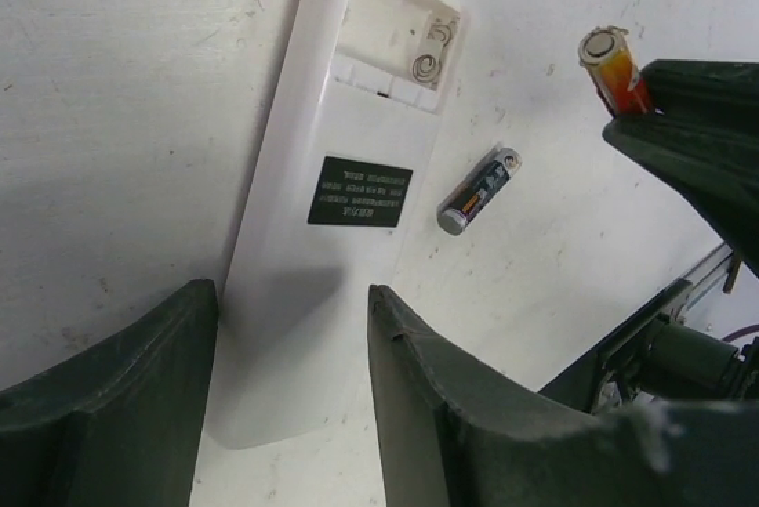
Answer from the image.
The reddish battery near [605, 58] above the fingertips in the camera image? yes
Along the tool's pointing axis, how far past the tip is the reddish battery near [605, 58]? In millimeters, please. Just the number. 39
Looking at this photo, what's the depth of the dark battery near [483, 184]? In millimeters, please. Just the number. 221
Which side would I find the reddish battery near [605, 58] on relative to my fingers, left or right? right
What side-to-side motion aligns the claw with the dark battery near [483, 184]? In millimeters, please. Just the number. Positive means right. 68
